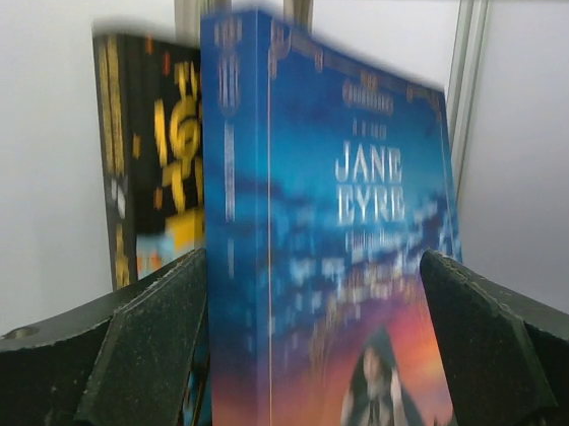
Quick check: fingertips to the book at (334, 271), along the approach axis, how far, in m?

Depth-wise, along the approach, the book at (334, 271) lies in front of the fingers by 0.006 m.

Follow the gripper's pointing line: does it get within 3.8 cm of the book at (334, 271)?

Yep

